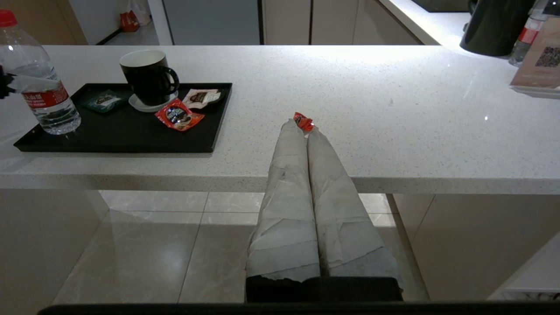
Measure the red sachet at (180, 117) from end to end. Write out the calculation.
Physical span ≈ 7.3 cm
Endpoints: (164, 107), (194, 126)
Span in the image = √((194 - 164)² + (126 - 107)²) = 36 px
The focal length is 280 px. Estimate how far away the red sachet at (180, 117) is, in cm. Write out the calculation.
Depth = focal length · physical span / span in the image = 280 · 7.3 / 36 = 56.8 cm
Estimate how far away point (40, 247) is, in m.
1.067
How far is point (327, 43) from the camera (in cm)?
210.7
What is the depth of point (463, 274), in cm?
92.6
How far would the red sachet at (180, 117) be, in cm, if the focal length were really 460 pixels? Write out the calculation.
Depth = focal length · physical span / span in the image = 460 · 7.3 / 36 = 93.3 cm
